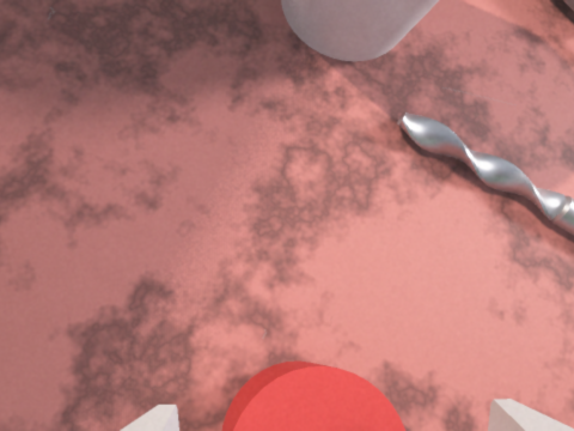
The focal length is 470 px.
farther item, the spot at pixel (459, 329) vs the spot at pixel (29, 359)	spot at pixel (459, 329)
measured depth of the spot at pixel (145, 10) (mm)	171
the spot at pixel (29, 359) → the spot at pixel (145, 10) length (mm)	125
